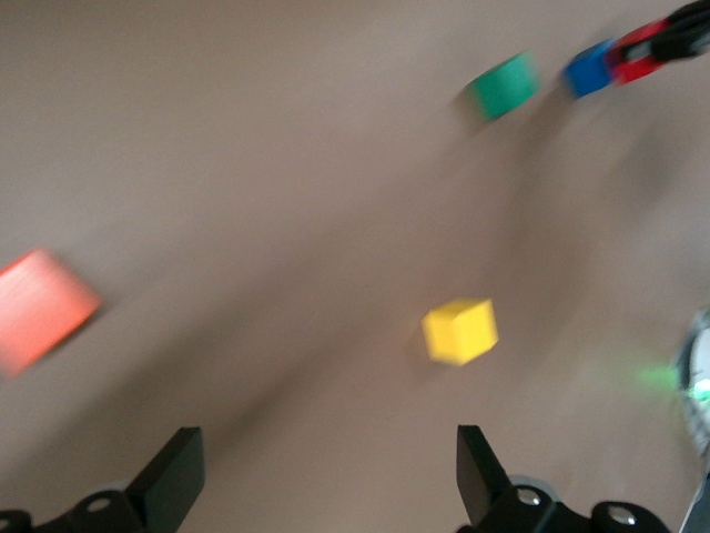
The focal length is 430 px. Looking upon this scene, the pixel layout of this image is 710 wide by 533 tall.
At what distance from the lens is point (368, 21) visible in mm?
438

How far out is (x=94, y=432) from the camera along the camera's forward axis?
0.997 feet

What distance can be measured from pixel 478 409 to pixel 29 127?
1.628ft

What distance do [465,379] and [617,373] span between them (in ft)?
1.092

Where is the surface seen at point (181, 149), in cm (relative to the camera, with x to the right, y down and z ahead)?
(-14.1, -9.7, 34.0)

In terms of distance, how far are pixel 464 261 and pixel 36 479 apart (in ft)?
1.403

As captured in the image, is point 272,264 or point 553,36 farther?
point 553,36

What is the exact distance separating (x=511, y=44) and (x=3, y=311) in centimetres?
59.9

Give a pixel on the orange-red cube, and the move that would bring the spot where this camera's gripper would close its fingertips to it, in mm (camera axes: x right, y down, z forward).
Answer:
[39,305], offset (-183, -41, 93)

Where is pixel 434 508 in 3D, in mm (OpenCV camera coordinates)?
(83, 257, 465)

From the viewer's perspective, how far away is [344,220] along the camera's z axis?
41.6 centimetres

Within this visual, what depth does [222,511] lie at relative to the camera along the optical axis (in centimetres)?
34.8

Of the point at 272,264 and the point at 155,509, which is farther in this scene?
the point at 272,264

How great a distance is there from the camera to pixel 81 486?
0.981 feet

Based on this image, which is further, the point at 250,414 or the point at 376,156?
the point at 376,156

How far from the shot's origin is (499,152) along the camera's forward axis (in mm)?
536

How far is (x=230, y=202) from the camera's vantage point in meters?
0.360

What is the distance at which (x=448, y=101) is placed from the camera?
49.1 cm
